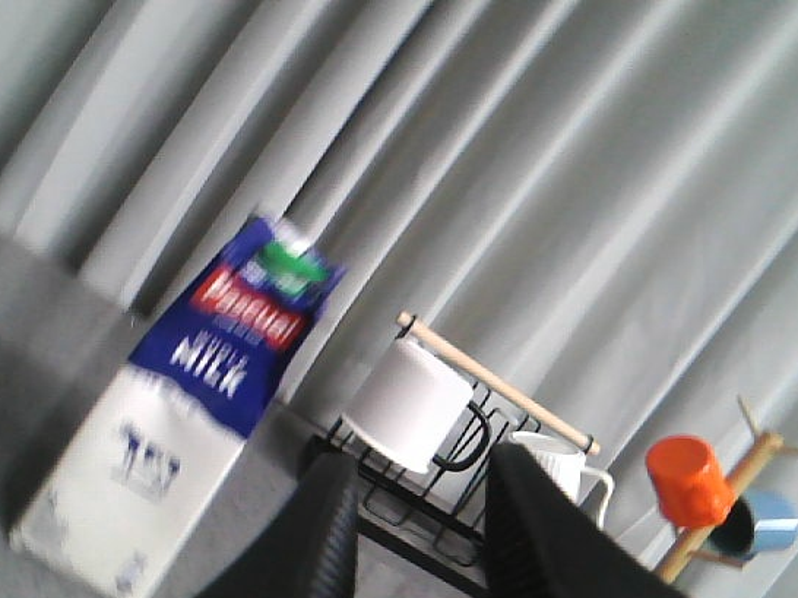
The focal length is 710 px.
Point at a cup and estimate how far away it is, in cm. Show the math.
Location: (694, 496)
Edge pixels: (666, 437), (708, 525)
Size in the image = √((708 - 666)² + (525 - 437)²) = 98 px
Physical size ≈ 9.6 cm
Depth = focal length · physical size / size in the image = 710 · 9.6 / 98 = 69.6 cm
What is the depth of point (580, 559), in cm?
7.8
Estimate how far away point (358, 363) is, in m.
0.835
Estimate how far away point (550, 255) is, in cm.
83.4
